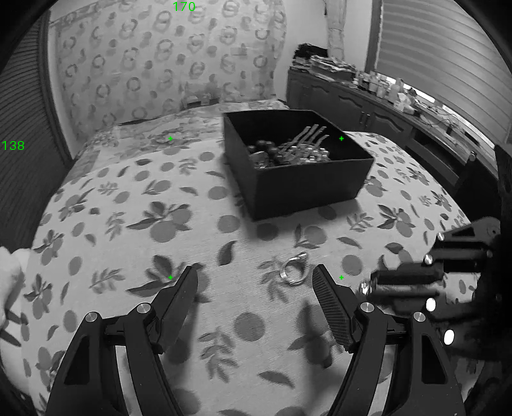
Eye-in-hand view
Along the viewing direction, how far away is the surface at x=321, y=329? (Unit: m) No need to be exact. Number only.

0.12

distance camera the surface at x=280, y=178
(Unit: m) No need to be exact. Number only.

0.15

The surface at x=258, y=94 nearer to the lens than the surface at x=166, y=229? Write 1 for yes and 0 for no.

0

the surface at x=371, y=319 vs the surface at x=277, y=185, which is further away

surface at x=277, y=185

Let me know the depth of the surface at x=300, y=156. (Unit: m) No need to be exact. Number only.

0.22

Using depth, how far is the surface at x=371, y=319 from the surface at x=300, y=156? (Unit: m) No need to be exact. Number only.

0.19

